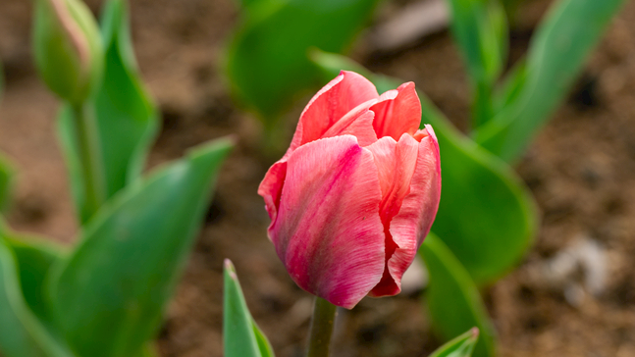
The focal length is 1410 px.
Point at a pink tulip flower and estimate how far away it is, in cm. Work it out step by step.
Pixel: (352, 190)
Opposite edges: (329, 301), (375, 88)
Size in pixels = sqrt((375 - 329)**2 + (301 - 88)**2) = 218 px
Actual size ~ 5.4 cm
Distance = focal length * actual size / size in pixels = 1410 * 5.4 / 218 = 34.9 cm
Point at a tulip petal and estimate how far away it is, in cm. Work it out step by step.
Pixel: (330, 220)
Opposite edges: (324, 139), (340, 306)
Size in pixels = sqrt((340 - 324)**2 + (306 - 139)**2) = 168 px
Actual size ~ 4.2 cm
Distance = focal length * actual size / size in pixels = 1410 * 4.2 / 168 = 35.2 cm
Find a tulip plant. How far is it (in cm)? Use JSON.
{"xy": [510, 115], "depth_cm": 56.6}
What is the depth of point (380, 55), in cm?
81.4
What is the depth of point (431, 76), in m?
0.792
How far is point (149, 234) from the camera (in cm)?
50.2
